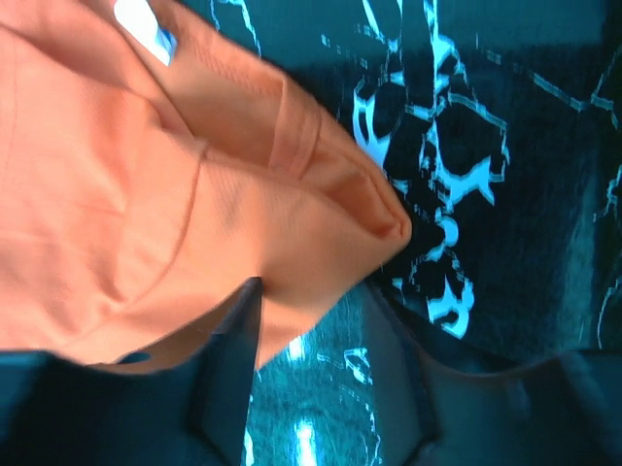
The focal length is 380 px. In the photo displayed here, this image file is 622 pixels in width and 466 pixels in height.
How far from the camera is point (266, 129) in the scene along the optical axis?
0.481ft

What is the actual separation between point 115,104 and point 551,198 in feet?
0.554

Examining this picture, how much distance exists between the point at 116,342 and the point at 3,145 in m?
0.104

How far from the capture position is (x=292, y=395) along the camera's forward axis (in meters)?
0.185

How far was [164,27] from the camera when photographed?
14.6 centimetres

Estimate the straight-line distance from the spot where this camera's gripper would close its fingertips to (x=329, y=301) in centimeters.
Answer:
1.0

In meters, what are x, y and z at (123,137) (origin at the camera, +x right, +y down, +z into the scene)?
(-0.081, -0.042, 0.160)

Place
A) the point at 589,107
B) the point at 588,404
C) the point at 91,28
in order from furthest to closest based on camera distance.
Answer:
the point at 91,28
the point at 589,107
the point at 588,404

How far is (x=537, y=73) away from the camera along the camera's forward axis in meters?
0.115

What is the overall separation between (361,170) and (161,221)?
7.6 centimetres

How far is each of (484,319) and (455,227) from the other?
0.038 m

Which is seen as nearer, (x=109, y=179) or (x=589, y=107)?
(x=589, y=107)

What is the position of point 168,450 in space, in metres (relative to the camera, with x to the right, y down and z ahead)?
(-0.024, 0.035, 0.062)

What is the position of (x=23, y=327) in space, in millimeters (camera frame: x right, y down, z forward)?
(-148, 46, 191)

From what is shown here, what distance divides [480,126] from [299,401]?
0.476 feet

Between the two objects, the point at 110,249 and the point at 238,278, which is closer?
the point at 238,278

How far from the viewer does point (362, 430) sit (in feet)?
0.582

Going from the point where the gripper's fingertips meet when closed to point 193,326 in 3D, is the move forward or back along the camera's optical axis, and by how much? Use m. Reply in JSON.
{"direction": "back", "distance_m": 0.054}

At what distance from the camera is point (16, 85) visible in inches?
6.26

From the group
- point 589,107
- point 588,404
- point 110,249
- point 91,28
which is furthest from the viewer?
point 110,249

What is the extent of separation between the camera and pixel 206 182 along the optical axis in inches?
5.05

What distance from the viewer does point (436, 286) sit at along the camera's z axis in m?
0.145

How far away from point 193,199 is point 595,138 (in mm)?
130

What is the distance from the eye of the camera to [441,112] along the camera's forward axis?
4.98 inches

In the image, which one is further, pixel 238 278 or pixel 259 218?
pixel 238 278

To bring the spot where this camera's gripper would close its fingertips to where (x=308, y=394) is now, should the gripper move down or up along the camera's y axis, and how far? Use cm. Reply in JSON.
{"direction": "down", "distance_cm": 5.6}

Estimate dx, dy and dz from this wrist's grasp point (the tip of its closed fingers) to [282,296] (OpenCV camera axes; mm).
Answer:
(-11, 4, 3)
